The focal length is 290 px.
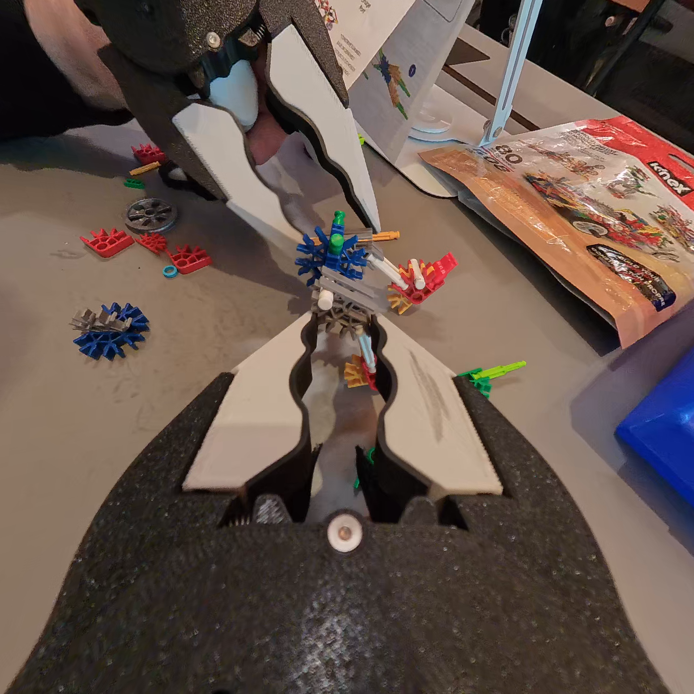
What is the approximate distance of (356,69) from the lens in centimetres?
17.4

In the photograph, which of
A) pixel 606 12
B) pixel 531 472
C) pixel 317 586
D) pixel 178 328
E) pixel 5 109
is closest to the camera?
pixel 317 586

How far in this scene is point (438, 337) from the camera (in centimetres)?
20.4

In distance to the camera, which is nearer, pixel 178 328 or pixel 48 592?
pixel 48 592

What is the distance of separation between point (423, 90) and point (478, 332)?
180 mm

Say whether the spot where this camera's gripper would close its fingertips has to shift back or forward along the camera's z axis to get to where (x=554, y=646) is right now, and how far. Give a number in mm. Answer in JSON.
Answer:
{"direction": "back", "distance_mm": 113}

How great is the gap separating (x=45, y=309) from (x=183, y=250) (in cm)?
9.0

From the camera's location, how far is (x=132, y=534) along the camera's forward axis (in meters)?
0.05

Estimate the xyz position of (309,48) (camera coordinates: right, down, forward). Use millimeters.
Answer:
(-18, -144, 141)

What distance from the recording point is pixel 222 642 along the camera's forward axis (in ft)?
0.13

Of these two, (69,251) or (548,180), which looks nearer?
(69,251)

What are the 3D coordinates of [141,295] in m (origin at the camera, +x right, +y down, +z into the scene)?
(-0.139, -0.035, 0.197)

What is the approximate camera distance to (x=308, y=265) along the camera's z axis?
157 mm

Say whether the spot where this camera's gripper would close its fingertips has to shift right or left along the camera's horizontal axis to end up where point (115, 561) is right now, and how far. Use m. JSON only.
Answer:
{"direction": "left", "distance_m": 0.041}

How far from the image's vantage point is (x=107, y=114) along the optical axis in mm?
227

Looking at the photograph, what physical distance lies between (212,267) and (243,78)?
11.2 cm

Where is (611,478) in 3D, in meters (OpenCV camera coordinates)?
(0.154, 0.077, 0.169)

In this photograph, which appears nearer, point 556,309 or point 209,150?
point 209,150

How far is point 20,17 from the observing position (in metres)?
0.18

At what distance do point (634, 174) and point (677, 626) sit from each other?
1.301 ft

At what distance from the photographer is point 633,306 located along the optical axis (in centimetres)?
20.3

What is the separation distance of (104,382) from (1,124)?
0.781 ft

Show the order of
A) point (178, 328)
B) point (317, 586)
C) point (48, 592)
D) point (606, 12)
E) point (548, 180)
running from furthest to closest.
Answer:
point (606, 12), point (548, 180), point (178, 328), point (48, 592), point (317, 586)

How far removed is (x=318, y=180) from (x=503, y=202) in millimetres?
166

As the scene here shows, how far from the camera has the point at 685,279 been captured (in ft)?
0.76

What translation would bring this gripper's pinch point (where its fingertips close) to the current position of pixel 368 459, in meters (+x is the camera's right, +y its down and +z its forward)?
(0.011, 0.077, 0.007)

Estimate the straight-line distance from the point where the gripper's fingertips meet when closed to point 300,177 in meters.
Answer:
0.19
